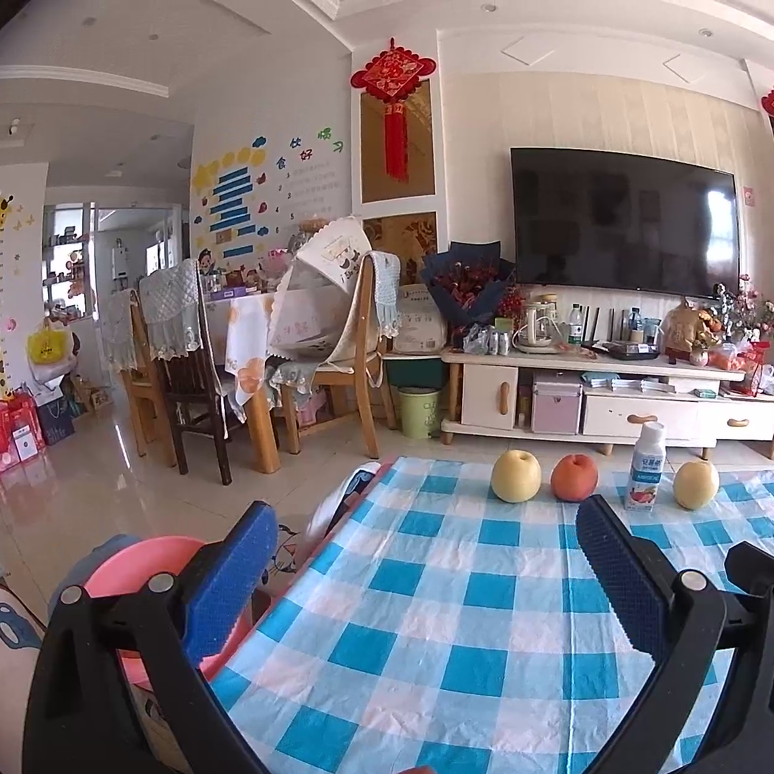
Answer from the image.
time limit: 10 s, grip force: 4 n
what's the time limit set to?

10 s

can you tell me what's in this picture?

a gripper is held over a table with a checked cloth, some fruit and a small bottle on it, in a home with a big tv, a dining table and chairs behind.

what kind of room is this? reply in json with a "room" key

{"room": "living room"}

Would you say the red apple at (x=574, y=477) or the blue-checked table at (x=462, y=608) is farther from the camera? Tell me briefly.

The red apple is further away.

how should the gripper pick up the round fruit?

gently around the sides, without squeezing hard

